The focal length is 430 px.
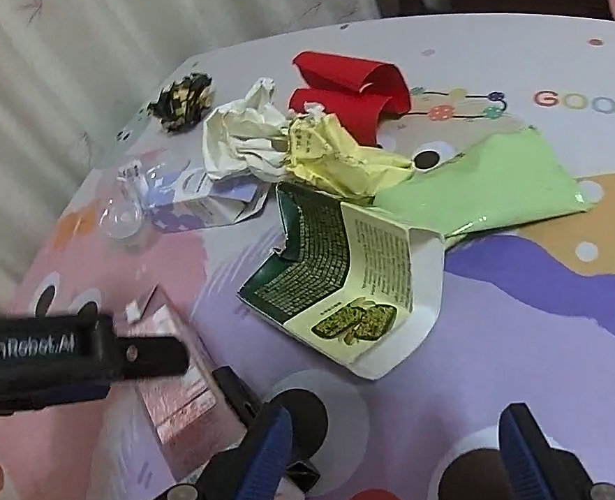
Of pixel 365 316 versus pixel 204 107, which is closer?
pixel 365 316

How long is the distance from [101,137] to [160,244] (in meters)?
0.33

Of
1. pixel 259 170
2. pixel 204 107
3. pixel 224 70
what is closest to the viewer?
pixel 259 170

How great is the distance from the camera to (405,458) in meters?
0.17

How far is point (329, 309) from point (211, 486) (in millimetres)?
121

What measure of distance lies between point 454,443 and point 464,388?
2.5 centimetres

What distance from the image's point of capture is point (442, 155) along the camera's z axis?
0.26 m

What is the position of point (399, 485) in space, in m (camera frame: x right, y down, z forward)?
(0.036, 0.100, 0.160)

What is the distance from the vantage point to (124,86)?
0.57 meters

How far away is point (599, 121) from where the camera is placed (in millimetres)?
221

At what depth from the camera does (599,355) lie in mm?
150

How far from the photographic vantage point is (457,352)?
182mm

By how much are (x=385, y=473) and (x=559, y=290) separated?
0.12 metres

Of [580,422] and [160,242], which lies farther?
[160,242]

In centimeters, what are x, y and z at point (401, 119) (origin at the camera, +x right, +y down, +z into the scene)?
(6.4, -9.5, 29.5)

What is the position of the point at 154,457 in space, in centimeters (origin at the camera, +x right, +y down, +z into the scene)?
(-9.8, 11.9, 22.5)

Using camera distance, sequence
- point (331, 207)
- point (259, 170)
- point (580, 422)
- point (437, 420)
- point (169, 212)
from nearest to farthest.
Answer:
point (580, 422) < point (437, 420) < point (331, 207) < point (259, 170) < point (169, 212)

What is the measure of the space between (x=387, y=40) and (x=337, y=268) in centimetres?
28.2

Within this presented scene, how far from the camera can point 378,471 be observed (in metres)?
0.17

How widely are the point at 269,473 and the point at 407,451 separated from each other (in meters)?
0.10

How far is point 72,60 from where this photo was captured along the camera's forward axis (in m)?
0.50

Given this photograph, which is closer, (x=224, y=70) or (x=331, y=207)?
(x=331, y=207)

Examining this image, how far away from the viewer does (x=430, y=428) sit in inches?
6.62
